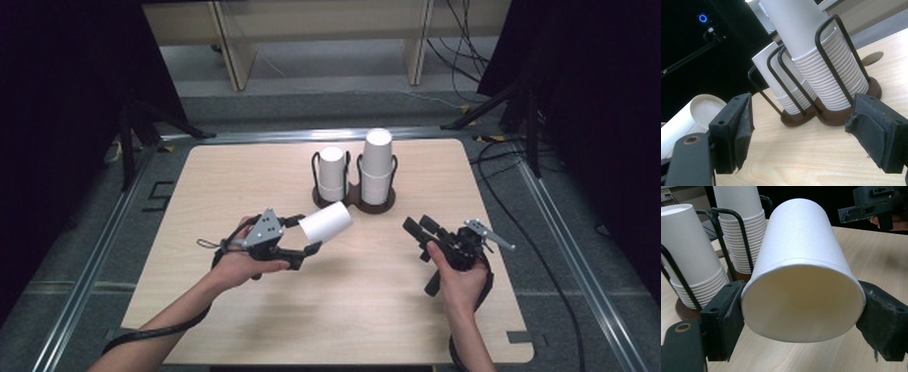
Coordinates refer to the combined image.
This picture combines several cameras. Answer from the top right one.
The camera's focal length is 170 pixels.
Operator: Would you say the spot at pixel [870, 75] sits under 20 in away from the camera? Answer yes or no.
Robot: yes
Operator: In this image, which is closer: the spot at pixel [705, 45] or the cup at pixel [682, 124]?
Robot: the cup at pixel [682, 124]
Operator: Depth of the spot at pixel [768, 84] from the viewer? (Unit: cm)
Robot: 32.0 cm
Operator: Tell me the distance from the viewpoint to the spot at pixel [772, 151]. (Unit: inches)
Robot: 11.9 in
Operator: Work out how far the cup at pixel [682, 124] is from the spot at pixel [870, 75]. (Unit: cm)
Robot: 29.4 cm
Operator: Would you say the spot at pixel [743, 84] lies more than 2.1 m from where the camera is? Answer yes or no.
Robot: no
